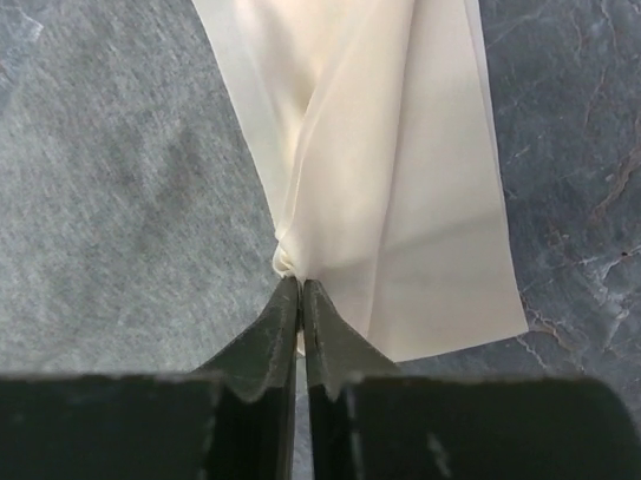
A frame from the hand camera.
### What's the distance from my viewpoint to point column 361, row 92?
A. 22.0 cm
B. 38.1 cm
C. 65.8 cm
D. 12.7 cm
D

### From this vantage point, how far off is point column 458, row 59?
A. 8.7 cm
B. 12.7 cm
B

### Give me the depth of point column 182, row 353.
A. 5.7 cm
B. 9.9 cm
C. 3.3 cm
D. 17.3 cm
D

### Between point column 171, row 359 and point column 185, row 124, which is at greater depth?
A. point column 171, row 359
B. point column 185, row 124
A

